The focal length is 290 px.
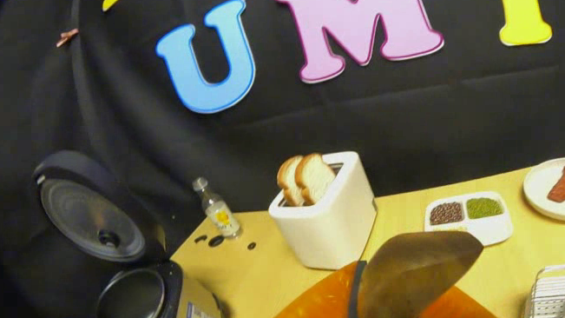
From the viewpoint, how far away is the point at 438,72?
1.783 ft

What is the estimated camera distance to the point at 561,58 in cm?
39.5

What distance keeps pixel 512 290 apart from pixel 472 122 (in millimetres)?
487

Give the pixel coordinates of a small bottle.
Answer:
(218, 211)

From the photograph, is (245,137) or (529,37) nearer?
(529,37)

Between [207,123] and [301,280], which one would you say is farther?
[207,123]

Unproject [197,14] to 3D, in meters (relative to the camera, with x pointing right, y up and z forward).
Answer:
(-0.288, 0.447, 0.683)

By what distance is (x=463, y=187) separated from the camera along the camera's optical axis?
513 mm

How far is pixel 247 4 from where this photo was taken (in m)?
0.626

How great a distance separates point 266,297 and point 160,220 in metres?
0.711

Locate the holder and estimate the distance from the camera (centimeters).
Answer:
(562, 300), 16.3 centimeters

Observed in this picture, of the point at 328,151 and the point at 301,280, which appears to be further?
the point at 328,151

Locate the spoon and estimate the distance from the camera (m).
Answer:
(413, 281), 0.069 m

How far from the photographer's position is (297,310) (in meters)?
0.095

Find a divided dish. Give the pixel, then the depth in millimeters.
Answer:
[469,215], 416 millimeters

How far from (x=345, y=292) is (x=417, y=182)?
0.669 meters

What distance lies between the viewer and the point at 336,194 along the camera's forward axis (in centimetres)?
43.8

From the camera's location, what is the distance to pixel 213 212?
690 mm

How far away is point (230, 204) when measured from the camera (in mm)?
936

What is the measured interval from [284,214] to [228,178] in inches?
18.80

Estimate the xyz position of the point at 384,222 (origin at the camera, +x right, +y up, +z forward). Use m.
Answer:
(0.205, -0.154, 0.538)

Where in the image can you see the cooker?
[157,311]
